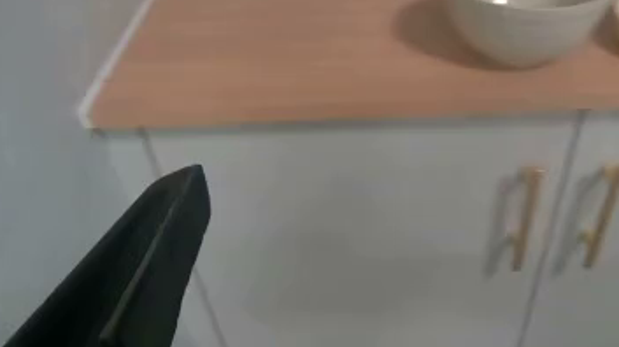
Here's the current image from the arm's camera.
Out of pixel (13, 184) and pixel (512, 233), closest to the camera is pixel (13, 184).
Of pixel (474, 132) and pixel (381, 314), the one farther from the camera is pixel (381, 314).
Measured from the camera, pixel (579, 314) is 62.5 cm away.
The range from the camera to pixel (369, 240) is 56.1 cm.
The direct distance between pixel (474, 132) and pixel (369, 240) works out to 15.9 cm.
